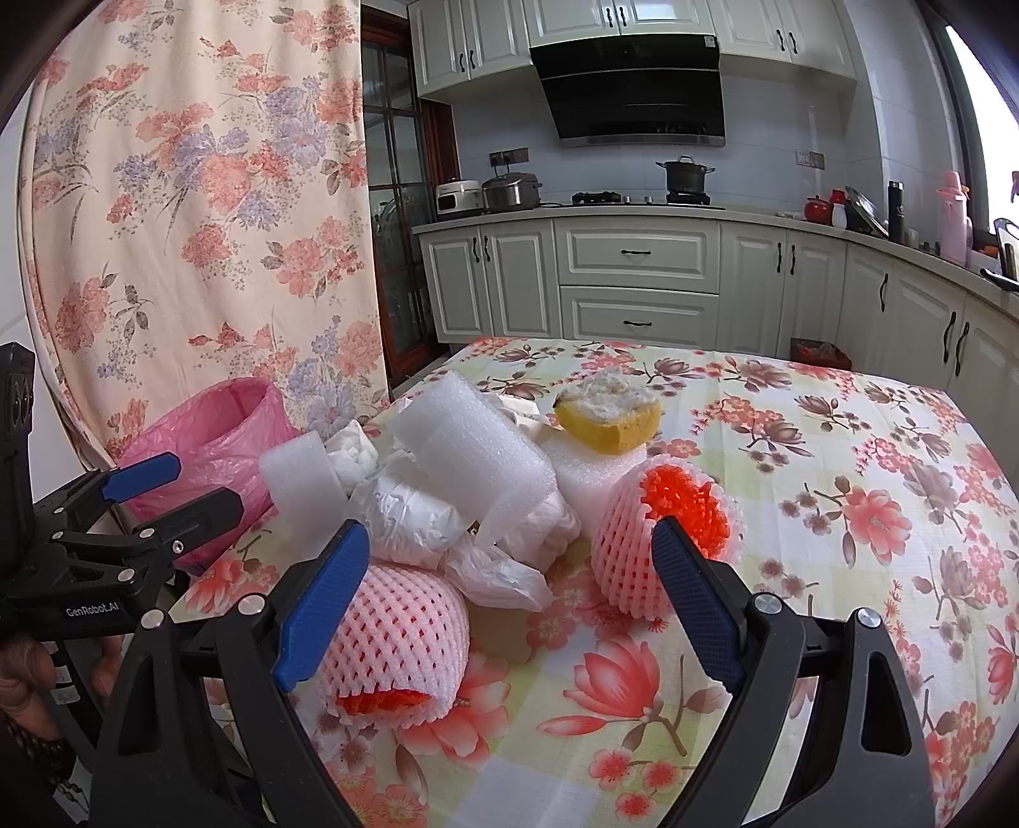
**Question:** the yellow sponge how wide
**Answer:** Approximately 69 mm.

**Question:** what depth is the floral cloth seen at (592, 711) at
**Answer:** The camera is 156 mm from the floral cloth seen at (592, 711).

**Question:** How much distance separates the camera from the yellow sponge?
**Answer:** Its depth is about 245 mm.

